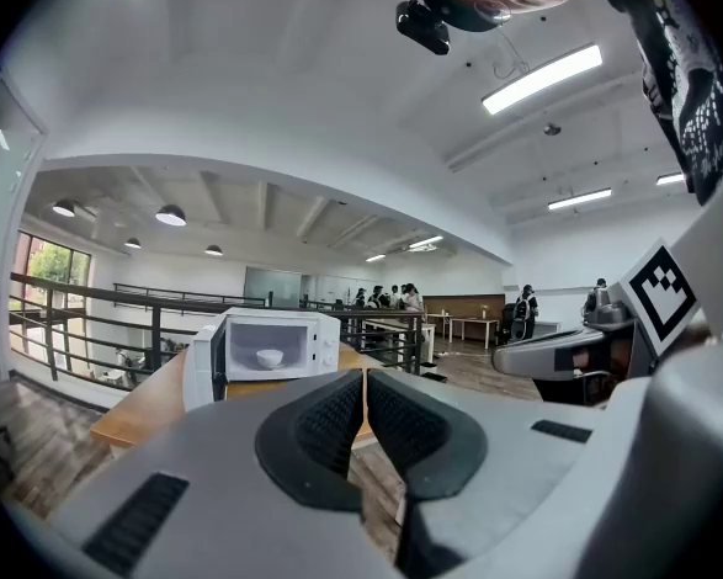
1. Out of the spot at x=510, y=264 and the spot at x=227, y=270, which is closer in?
spot at x=510, y=264
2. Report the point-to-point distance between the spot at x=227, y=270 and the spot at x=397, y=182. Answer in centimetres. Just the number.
493
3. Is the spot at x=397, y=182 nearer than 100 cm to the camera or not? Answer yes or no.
No.
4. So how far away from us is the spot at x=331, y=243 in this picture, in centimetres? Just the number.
541
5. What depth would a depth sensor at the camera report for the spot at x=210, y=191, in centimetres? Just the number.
315
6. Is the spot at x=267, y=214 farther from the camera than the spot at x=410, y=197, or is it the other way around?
spot at x=267, y=214
